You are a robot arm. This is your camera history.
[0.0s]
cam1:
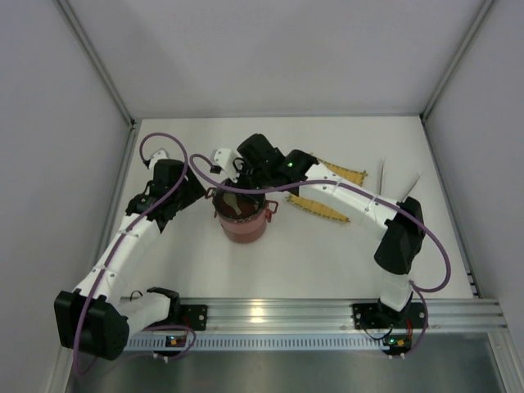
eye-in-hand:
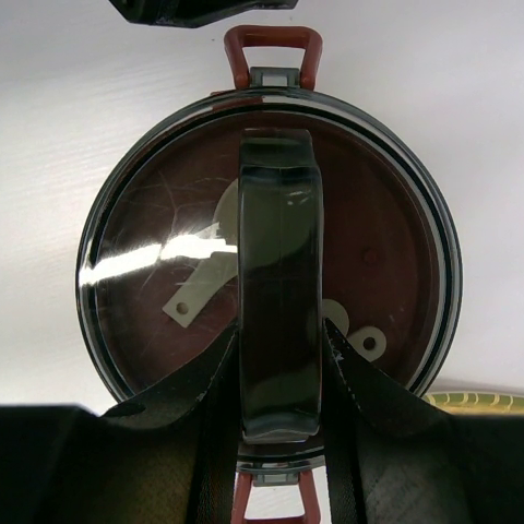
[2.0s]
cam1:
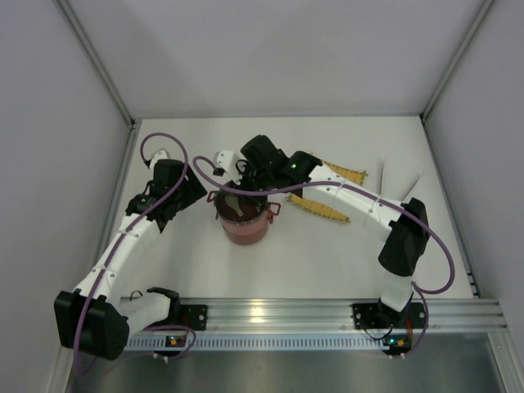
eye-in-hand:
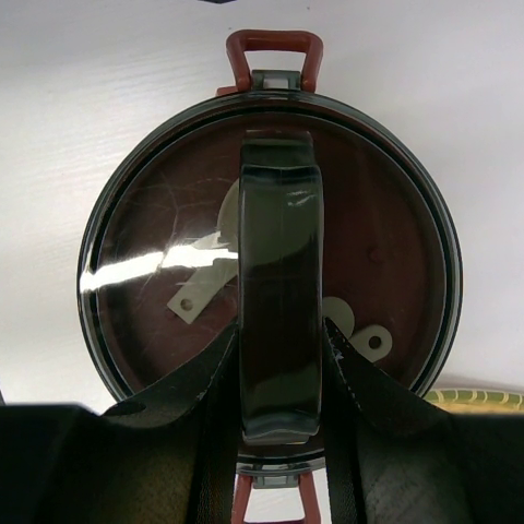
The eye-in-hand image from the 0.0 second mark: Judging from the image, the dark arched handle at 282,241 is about 9 centimeters long.
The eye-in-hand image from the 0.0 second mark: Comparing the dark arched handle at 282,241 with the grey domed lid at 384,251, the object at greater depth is the grey domed lid.
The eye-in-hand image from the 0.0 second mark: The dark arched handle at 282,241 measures 2 centimeters across.
